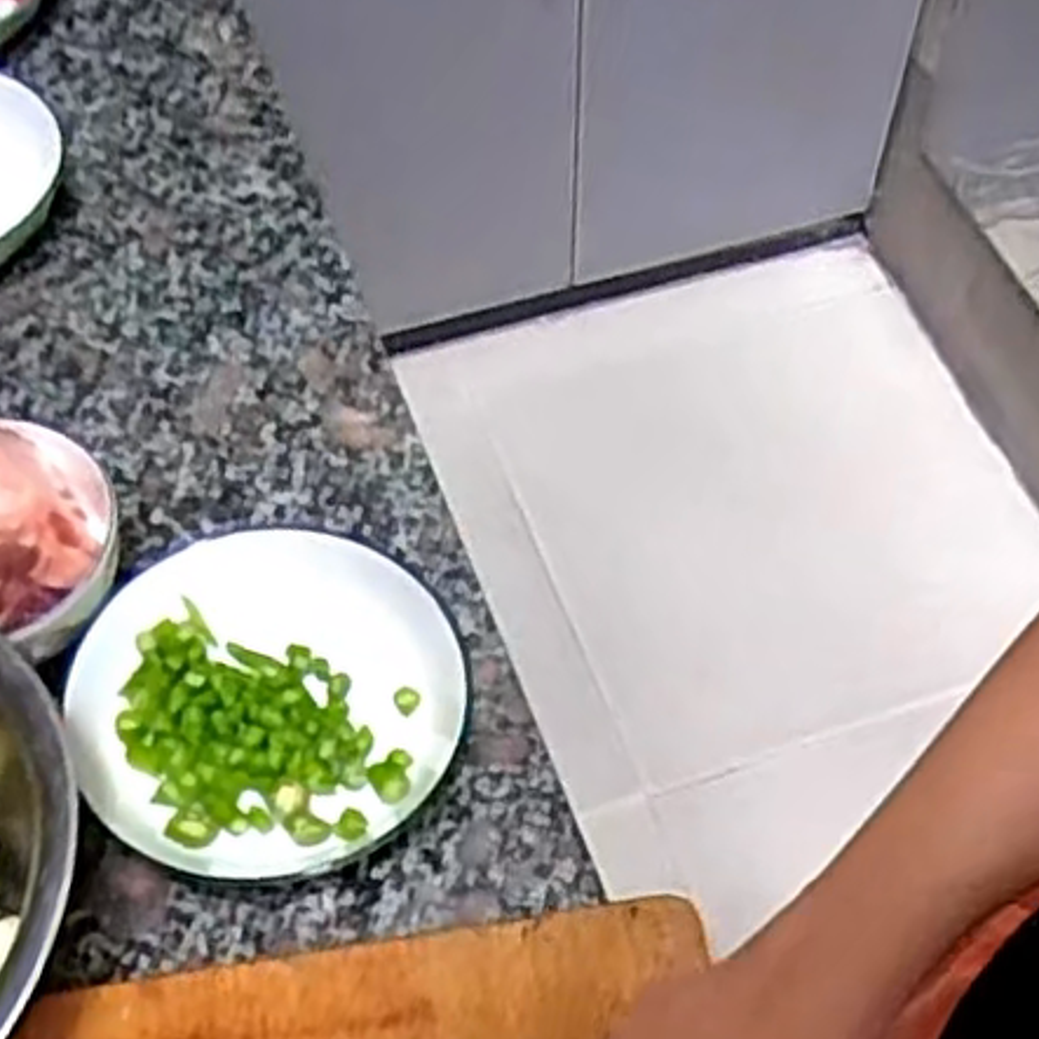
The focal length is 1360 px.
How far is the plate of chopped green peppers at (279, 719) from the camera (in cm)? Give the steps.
Edges: (63, 706), (468, 706)
Actual size ≈ 18.4 cm
Size in pixels = 468 - 63 = 405 px
Distance = focal length · actual size / size in pixels = 1360 · 18.4 / 405 = 61.8 cm
